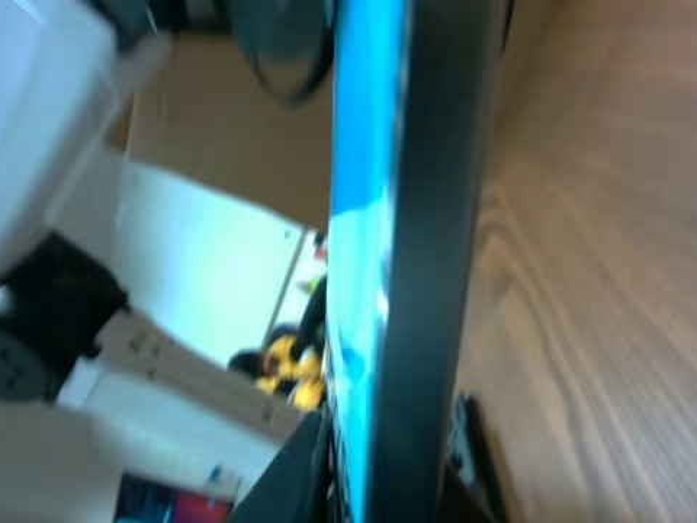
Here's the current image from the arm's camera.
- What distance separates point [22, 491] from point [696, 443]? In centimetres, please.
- 346.6 centimetres.
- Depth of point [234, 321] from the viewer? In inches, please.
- 108.0 inches.
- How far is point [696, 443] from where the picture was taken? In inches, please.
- 9.9 inches.
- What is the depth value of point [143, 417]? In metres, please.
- 0.311 metres.
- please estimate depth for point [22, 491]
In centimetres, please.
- 274.5 centimetres.
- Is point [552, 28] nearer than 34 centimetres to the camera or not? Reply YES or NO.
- NO.
